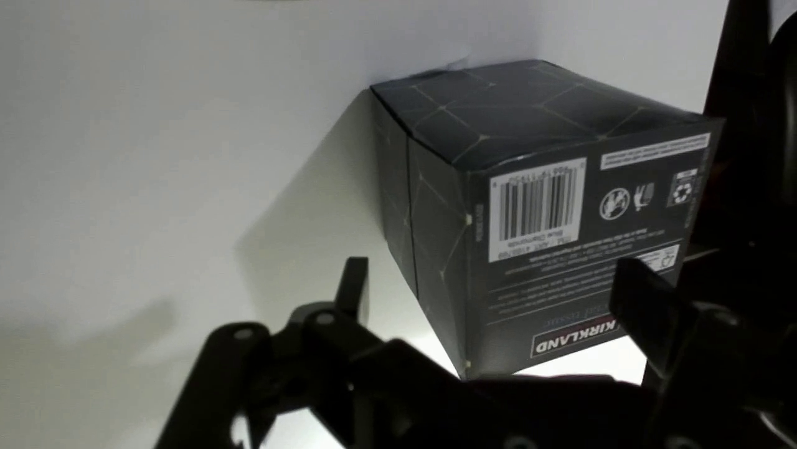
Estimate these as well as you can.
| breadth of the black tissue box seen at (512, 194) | 16.9 centimeters. |
